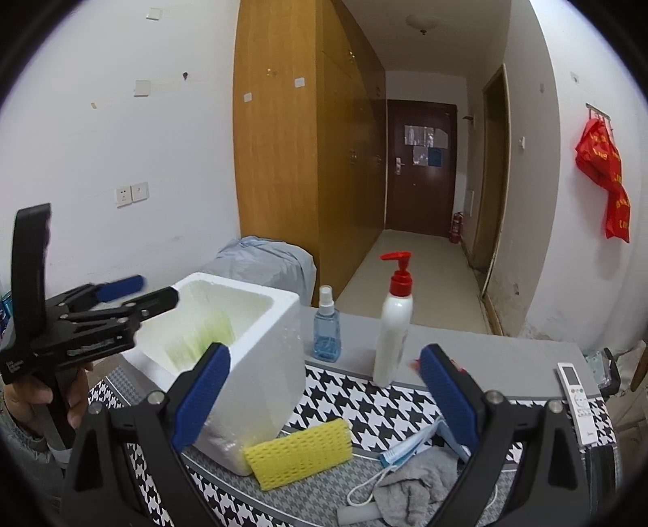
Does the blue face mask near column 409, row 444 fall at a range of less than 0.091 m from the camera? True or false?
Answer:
false
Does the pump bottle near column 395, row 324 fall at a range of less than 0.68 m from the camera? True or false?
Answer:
true
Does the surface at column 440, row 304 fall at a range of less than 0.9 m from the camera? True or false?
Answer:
false
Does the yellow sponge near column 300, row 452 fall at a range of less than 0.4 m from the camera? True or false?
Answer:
true
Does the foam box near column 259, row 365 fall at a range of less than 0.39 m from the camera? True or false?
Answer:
true
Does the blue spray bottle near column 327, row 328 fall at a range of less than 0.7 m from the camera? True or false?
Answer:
true
